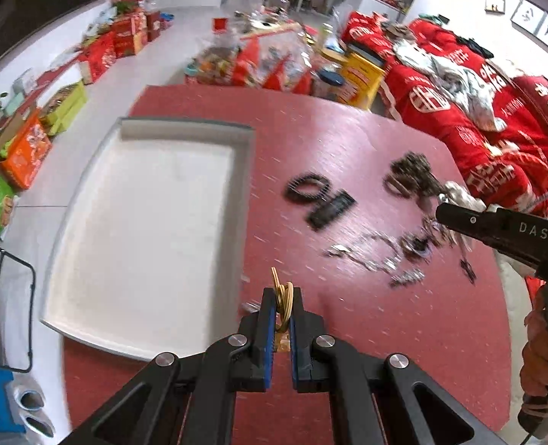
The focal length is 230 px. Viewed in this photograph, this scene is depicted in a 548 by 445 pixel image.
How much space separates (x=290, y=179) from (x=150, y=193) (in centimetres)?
18.3

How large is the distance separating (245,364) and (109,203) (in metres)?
0.27

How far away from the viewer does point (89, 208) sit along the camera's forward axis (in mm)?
229

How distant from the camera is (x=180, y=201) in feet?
0.86

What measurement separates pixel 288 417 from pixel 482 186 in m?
1.14

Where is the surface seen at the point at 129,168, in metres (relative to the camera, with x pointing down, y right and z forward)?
(-0.075, -0.195, 0.268)

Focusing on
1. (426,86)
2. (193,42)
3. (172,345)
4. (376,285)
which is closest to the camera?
(172,345)

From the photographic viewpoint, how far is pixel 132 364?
169 millimetres

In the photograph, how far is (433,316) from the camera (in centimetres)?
25.6

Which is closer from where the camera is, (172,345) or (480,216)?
(480,216)

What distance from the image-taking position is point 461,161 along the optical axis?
84.7 cm

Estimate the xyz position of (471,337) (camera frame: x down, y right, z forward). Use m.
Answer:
(0.187, 0.326, 0.248)

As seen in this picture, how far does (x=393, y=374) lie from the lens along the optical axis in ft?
0.17

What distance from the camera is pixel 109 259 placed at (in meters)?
0.21

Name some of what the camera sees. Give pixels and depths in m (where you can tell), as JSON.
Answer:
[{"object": "leopard scrunchie", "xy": [410, 176], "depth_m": 0.353}, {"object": "white tray", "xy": [140, 226], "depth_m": 0.235}, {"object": "crystal bracelet", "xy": [368, 256]}, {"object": "gold earring", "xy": [282, 298], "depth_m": 0.102}, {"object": "clip", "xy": [331, 210], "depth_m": 0.299}, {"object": "red table", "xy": [395, 336], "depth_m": 0.234}]

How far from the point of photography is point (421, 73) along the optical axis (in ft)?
4.03

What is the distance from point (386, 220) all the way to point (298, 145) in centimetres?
17.8

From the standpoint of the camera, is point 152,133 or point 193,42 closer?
point 152,133
